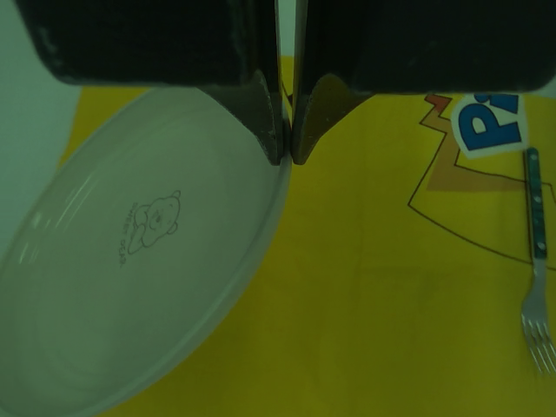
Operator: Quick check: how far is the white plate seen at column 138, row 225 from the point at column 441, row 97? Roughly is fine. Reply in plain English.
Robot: About 328 mm, straight-line.
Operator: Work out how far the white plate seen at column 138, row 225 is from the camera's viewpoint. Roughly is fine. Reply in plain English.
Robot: Looks like 185 mm.
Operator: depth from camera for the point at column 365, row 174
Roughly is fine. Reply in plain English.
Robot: I'd estimate 330 mm.
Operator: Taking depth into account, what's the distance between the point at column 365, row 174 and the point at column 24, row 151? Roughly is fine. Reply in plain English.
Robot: The distance is about 320 mm.
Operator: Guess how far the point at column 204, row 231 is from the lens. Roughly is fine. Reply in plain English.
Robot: I'd estimate 160 mm.
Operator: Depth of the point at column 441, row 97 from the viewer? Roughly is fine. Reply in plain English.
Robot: Estimated at 359 mm.
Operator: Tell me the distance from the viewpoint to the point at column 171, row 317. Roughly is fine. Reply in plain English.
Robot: Close to 141 mm.
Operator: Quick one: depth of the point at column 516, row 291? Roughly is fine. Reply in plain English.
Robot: About 313 mm from the camera.
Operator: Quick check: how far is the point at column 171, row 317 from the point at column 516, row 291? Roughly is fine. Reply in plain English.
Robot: Around 318 mm.
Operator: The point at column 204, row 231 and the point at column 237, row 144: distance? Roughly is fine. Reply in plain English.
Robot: About 50 mm.
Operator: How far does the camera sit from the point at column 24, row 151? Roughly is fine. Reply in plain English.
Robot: About 310 mm.
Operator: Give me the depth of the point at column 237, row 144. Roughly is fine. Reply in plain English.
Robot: Close to 178 mm.
